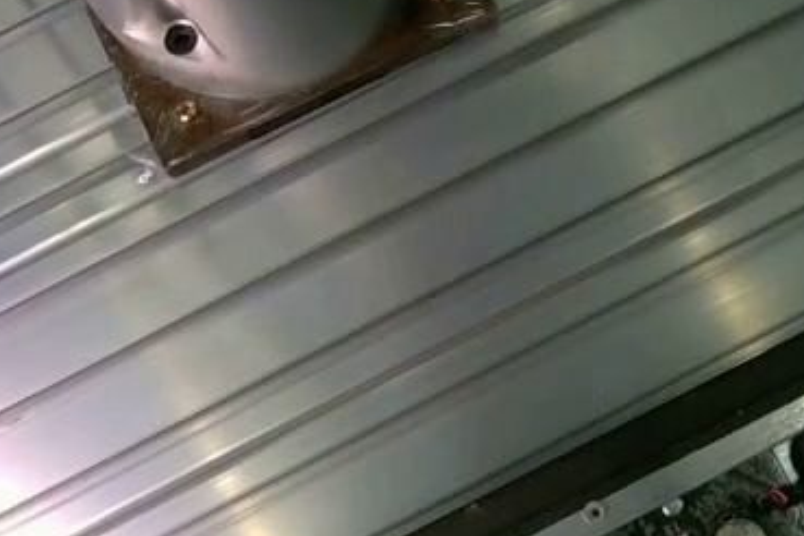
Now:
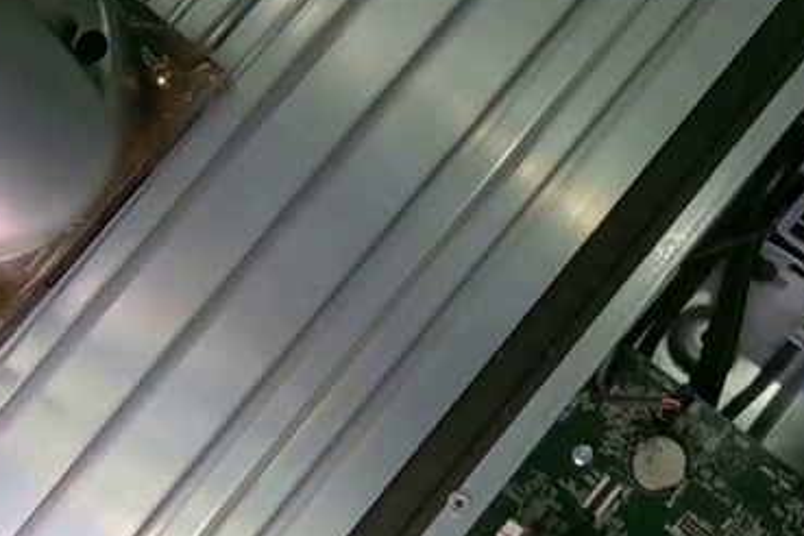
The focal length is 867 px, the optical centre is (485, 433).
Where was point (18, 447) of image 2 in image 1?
[161, 270]
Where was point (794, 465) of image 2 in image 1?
out of view
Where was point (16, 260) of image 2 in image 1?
[234, 101]
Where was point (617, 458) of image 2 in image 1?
[703, 523]
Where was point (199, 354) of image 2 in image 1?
[358, 257]
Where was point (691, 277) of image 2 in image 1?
out of view
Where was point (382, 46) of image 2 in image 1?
[647, 48]
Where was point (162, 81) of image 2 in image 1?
out of view
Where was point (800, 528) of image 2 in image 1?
out of view
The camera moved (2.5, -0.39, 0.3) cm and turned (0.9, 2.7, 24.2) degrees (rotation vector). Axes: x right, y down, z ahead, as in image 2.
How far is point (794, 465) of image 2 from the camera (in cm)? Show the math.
Match in image 1: out of view, so can't triangulate
Estimated depth: about 33.4 cm
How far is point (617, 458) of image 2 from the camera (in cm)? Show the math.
Match in image 1: (703, 523)
Lens distortion: small
Without the rotation = (703, 523) rotated by (-0.9, -2.7, -24.2) degrees = (682, 447)
Disparity in x = 682 - 617 = 65 px
Pixels from centre = 682 - 485 = 197 px
Depth = (focal length * move right - pixels from centre * move ahead) / disparity = (867 * 2.5 - 197 * 0.3) / 65 = (2167.5 - 59.1) / 65 = 2108.4 / 65 = 32.4 cm
